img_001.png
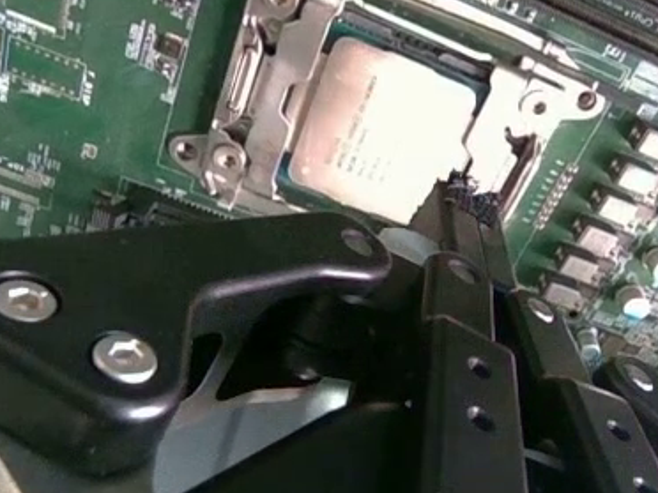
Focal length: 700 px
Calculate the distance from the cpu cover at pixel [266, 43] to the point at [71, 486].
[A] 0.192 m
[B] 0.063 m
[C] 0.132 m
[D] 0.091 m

[C]

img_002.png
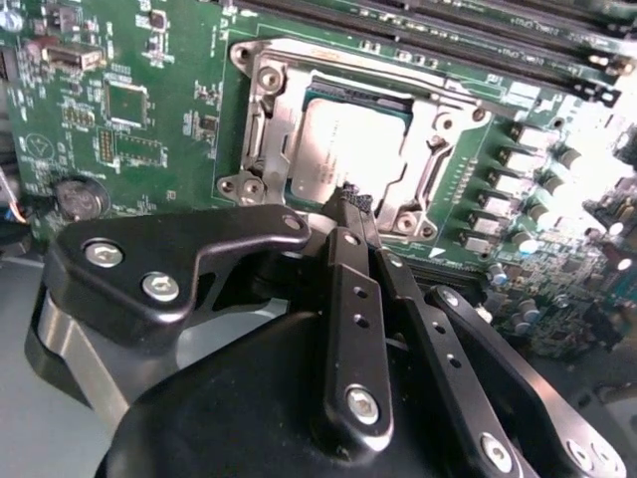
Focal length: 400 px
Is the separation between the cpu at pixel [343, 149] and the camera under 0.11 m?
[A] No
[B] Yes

[A]

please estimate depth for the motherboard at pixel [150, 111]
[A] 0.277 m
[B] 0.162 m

[B]

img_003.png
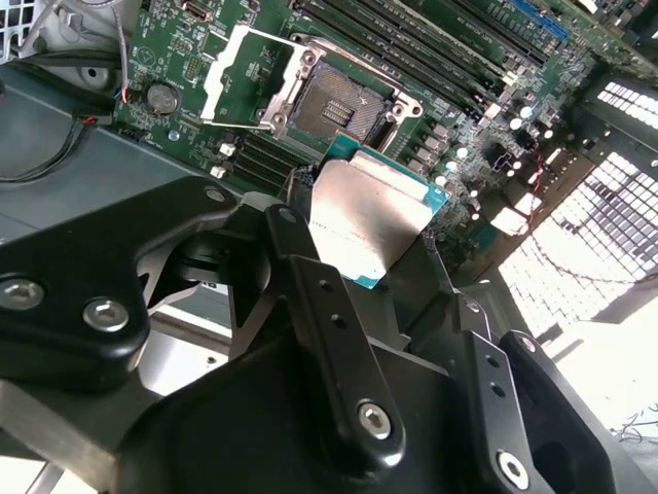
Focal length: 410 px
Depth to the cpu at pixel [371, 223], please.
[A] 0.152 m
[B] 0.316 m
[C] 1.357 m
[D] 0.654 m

[A]

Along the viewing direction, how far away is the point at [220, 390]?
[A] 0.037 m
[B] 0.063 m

[B]

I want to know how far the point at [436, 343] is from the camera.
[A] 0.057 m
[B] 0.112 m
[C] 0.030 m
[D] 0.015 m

[B]

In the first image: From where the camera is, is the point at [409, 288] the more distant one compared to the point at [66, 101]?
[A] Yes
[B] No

[B]

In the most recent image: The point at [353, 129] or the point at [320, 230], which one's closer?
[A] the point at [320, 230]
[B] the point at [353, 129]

[A]

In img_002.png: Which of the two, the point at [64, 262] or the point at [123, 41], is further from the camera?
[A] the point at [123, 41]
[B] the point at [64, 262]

[A]

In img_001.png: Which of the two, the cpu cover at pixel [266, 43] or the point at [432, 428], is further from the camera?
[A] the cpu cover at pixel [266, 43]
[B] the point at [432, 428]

[A]

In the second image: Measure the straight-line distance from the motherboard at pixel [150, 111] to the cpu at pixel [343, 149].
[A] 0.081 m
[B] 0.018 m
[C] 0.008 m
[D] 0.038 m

[A]

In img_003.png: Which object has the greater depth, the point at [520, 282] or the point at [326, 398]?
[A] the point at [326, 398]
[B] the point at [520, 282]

[B]

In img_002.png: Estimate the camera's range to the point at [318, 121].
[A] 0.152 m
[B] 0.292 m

[A]

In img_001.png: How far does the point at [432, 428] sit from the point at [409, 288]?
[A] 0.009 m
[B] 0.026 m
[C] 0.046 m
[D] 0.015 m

[C]

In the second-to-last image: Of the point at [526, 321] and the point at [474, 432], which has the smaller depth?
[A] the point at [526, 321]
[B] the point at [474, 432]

[B]

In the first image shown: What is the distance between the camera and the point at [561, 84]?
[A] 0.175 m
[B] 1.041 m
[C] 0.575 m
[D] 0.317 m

[A]

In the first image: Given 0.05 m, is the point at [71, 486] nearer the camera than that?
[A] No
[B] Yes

[A]

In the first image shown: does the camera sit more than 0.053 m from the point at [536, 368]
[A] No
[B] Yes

[B]

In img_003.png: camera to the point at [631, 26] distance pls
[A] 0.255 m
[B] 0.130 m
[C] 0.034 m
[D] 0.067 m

[A]

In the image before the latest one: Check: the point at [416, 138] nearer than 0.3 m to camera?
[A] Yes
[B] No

[A]

